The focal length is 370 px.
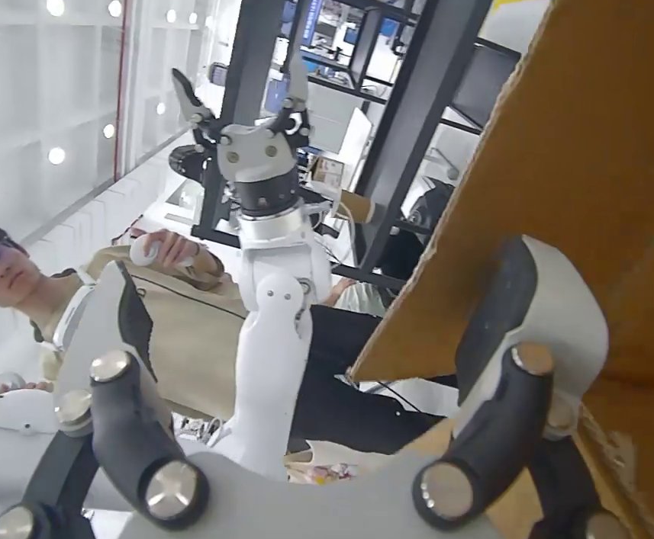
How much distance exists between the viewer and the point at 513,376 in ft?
0.250

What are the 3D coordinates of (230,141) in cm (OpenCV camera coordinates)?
(-9.8, -11.7, 34.8)

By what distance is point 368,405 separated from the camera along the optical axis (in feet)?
3.292

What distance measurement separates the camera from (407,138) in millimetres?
676

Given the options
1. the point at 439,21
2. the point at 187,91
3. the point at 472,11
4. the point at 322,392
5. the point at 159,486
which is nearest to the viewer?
the point at 159,486

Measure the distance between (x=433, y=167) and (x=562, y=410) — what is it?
2.069 meters

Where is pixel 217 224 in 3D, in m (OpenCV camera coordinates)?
(-0.223, -0.075, 0.723)

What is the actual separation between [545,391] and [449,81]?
0.599 metres

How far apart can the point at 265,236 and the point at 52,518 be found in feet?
1.085

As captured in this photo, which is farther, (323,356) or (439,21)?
(323,356)

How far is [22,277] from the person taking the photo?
81.6 cm

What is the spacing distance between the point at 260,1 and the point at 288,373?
0.559 meters

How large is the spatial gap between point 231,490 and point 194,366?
84.0 cm

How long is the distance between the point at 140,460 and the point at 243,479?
0.061ft

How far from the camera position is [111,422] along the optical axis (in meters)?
0.073

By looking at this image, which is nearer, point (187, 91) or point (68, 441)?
point (68, 441)

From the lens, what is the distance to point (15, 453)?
36.9 centimetres

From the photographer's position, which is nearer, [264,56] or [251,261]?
[251,261]

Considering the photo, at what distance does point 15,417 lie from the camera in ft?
1.278

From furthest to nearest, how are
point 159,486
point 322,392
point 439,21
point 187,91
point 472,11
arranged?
point 322,392 > point 439,21 > point 472,11 > point 187,91 > point 159,486

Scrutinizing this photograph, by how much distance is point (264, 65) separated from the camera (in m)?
0.719

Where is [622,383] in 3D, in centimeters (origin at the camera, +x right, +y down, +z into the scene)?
(15.7, 6.3, 20.0)

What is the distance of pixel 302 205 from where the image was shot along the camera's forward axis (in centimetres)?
40.3
